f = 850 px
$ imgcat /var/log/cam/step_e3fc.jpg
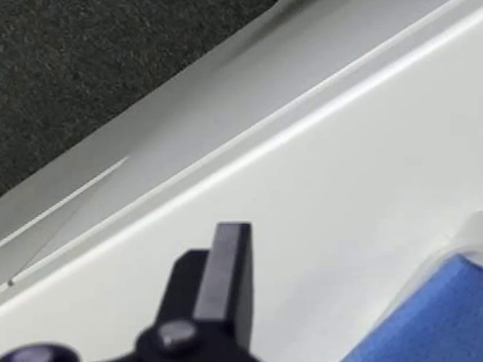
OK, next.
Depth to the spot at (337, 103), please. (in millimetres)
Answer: 348
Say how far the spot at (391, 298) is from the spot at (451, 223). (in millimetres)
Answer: 46
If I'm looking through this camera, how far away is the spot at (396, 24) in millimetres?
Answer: 392
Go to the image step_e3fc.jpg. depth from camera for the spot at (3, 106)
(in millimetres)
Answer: 1470
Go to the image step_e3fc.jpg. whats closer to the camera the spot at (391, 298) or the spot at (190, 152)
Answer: spot at (391, 298)
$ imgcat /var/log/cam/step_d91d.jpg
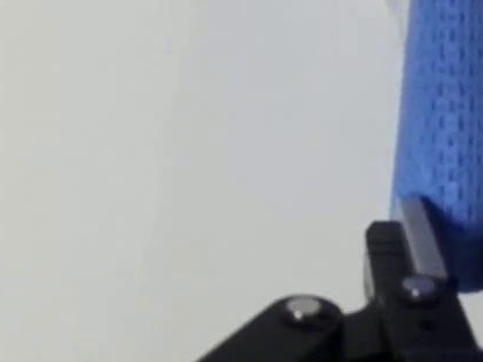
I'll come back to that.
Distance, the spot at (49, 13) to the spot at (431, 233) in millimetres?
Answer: 134
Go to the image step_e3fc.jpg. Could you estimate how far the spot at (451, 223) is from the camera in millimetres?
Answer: 354
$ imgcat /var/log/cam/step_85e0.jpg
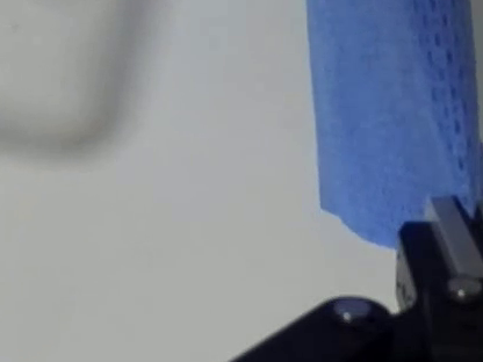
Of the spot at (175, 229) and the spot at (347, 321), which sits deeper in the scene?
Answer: spot at (175, 229)
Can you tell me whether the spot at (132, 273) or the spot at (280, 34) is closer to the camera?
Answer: spot at (280, 34)
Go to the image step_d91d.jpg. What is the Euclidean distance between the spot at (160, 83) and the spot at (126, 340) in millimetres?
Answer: 83
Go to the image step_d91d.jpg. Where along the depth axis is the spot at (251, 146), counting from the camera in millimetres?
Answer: 259
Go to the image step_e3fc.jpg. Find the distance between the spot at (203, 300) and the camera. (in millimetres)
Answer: 133
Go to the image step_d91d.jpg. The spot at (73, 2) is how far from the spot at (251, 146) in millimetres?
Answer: 66
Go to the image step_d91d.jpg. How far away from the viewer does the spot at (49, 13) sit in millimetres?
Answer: 237
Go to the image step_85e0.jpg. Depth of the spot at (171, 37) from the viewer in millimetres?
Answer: 335
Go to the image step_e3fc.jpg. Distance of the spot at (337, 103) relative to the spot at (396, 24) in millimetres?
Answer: 68
